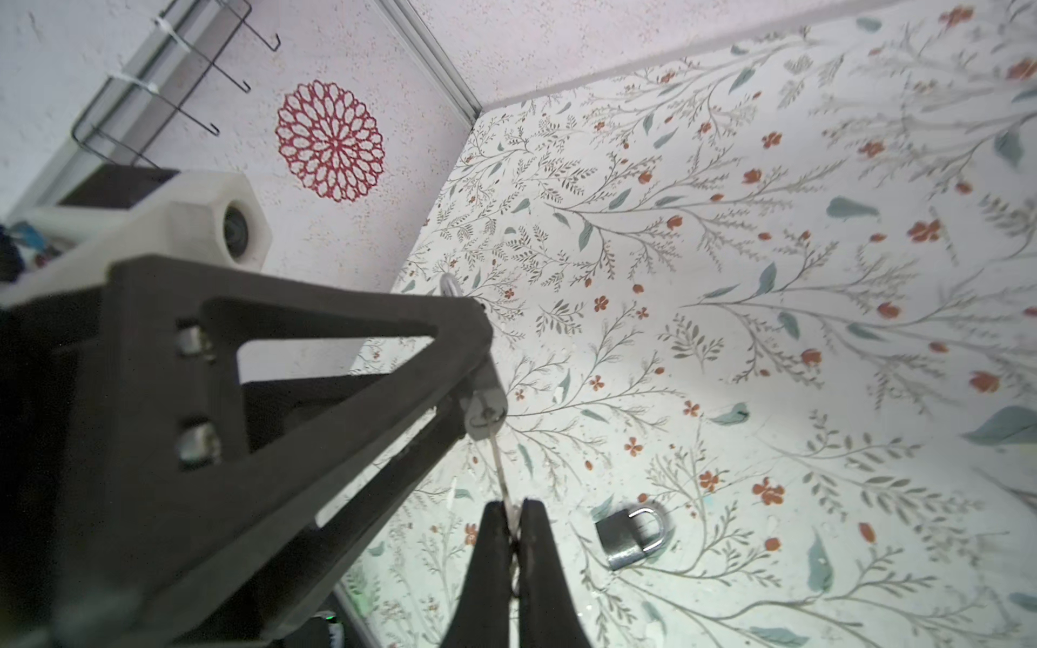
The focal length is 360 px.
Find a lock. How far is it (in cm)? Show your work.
Pixel: (624, 547)
Edge pixels: (603, 546), (665, 520)
Size in pixels = sqrt((665 - 603)^2 + (546 - 520)^2) = 67 px
Real size ≈ 4.9 cm
Distance = focal length * real size / size in pixels = 360 * 4.9 / 67 = 26.3 cm
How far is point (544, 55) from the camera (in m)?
0.595
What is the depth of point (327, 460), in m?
0.068
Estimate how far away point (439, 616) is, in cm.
33.6
